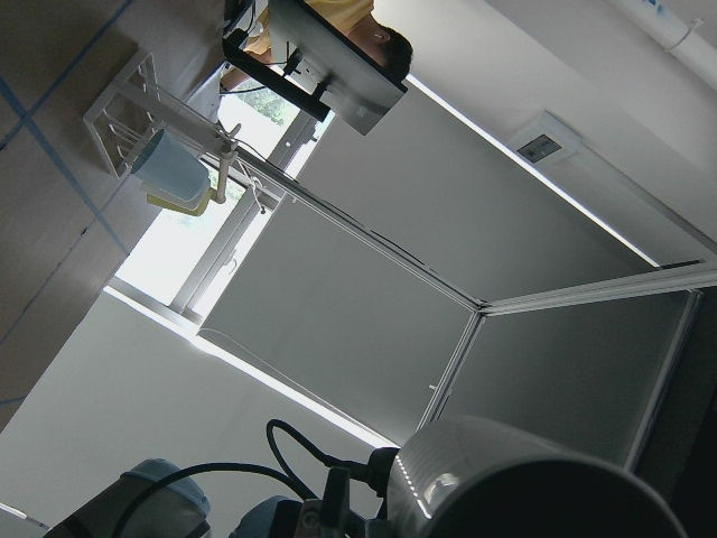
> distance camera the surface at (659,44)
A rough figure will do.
229 cm
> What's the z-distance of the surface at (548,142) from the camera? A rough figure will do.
257 cm
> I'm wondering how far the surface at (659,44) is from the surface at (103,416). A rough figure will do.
294 cm
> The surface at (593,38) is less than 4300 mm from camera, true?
yes
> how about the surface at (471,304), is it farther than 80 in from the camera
no
